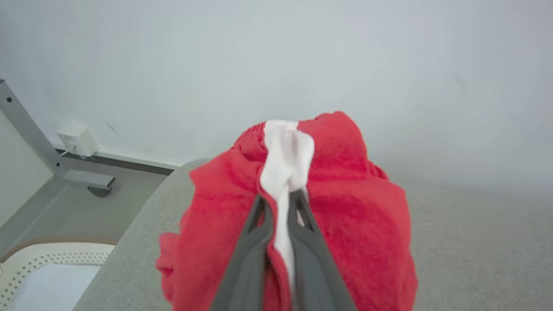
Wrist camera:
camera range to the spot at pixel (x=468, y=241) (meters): 0.294
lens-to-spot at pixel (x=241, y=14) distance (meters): 0.454
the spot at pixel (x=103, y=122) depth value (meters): 0.714
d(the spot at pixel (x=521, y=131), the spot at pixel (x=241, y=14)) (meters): 0.621
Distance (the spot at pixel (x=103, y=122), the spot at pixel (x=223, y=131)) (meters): 0.376
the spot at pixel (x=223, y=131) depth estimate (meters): 0.659
